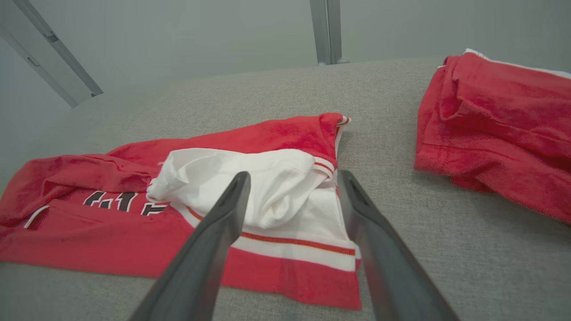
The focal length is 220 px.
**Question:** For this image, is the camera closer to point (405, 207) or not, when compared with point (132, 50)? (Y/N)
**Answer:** Y

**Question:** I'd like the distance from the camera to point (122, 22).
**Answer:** 60.9 cm

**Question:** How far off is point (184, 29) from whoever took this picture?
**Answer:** 58.7 cm

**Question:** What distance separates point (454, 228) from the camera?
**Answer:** 14.8 cm

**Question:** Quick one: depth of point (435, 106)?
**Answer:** 17.0 cm

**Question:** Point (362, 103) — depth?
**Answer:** 25.3 cm

